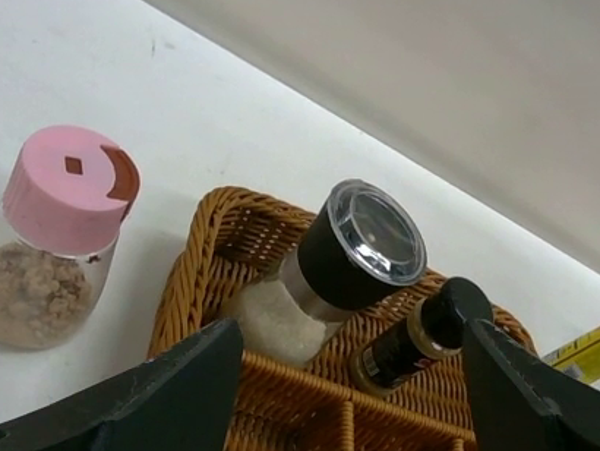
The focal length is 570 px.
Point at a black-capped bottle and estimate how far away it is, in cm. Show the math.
Pixel: (422, 338)
Opposite edges: (404, 319), (437, 360)
Span in the image = √((437 − 404)² + (360 − 319)²) = 53 px
Physical span ≈ 3.3 cm
Depth = focal length × physical span / span in the image = 570 × 3.3 / 53 = 35.5 cm
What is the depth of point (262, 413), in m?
0.326
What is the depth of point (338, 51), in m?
0.589
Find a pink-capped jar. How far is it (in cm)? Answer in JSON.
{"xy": [34, 273], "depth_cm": 24.8}
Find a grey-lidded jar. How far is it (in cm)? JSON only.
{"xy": [359, 254], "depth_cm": 26.7}
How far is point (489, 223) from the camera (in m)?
0.691
